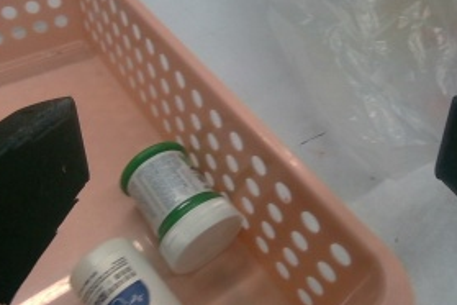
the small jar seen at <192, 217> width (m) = 0.032
